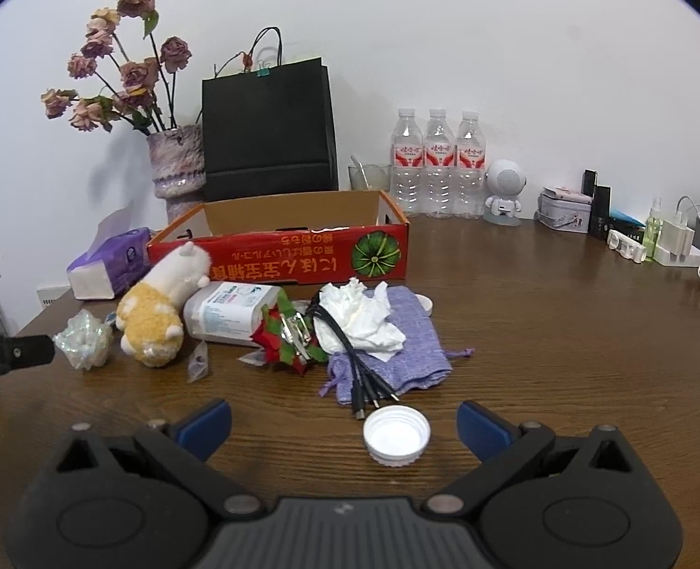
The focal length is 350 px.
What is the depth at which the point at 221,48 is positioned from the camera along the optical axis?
613 mm

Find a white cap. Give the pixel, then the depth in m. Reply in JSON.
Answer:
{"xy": [396, 434], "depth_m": 0.198}

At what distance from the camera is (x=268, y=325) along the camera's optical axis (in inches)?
10.55

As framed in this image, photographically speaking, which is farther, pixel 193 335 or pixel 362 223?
pixel 362 223

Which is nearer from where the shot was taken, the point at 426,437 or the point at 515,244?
the point at 426,437

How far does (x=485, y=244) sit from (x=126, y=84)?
0.708 metres

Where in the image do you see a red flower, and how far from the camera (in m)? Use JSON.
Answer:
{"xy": [283, 343], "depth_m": 0.267}

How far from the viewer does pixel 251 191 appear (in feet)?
2.123

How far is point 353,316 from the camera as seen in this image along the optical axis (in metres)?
0.277

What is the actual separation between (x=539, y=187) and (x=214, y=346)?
28.70 inches

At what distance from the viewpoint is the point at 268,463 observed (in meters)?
0.199

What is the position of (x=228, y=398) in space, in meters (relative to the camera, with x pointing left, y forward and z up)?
(0.098, 0.254, -0.090)

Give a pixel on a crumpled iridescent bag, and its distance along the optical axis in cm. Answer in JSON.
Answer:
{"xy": [85, 339], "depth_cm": 27.3}

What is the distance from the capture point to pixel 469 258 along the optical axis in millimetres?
493

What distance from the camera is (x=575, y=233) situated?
0.623 m

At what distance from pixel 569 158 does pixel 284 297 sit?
72.3cm

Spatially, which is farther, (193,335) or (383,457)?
(193,335)

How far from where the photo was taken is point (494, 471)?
0.062 metres

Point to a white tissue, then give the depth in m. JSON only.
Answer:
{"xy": [362, 318], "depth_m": 0.274}

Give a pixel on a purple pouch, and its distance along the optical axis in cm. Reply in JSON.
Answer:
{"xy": [409, 348], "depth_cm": 27.1}

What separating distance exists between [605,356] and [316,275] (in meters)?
0.339

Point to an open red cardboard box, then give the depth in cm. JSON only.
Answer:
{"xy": [297, 260], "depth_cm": 40.9}

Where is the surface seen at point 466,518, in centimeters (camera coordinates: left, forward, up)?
(-2.2, 5.0, -4.2)
